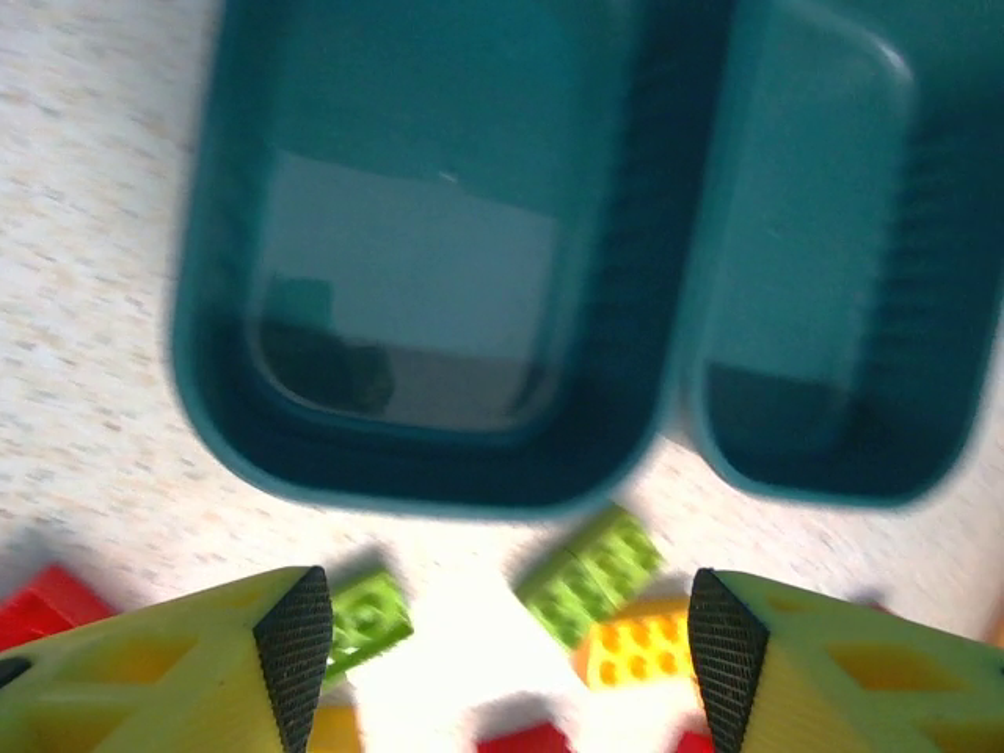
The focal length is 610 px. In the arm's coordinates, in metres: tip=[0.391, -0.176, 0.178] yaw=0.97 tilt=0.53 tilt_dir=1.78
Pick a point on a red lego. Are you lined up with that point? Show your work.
Red lego: pixel (54, 604)
Going straight down, the gripper lands at: (360, 427)
Gap right in the image ≈ -0.101 m
Gap up in the image ≈ -0.050 m
Image right, in the arm's axes = (cos(yaw), sin(yaw)) = (cos(0.97), sin(0.97)) = (0.565, 0.825)
Image up, in the arm's axes = (-sin(yaw), cos(yaw)) = (-0.825, 0.565)
Move = gap right × image right + gap up × image up = -0.101 × (0.565, 0.825) + (-0.050) × (-0.825, 0.565) = (-0.016, -0.112) m
Target = tip + move = (0.391, -0.176) + (-0.016, -0.112) = (0.375, -0.288) m
Length of the move = √((-0.016)² + (-0.112)²) = 0.113 m
Lined up (within 0.02 m)? 0.113 ≥ 0.02, so no
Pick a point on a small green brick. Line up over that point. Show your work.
Small green brick: pixel (615, 549)
Going straight down, the gripper lands at: (360, 427)
Gap right in the image ≈ 0.110 m
Gap up in the image ≈ -0.061 m
Image right, in the arm's axes = (cos(yaw), sin(yaw)) = (cos(0.97), sin(0.97)) = (0.565, 0.825)
Image up, in the arm's axes = (-sin(yaw), cos(yaw)) = (-0.825, 0.565)
Move = gap right × image right + gap up × image up = 0.110 × (0.565, 0.825) + (-0.061) × (-0.825, 0.565) = (0.112, 0.056) m
Target = tip + move = (0.391, -0.176) + (0.112, 0.056) = (0.503, -0.120) m
Length of the move = √(0.112² + 0.056²) = 0.125 m
Lined up before moving (within 0.02 m)? 0.125 ≥ 0.02, so no
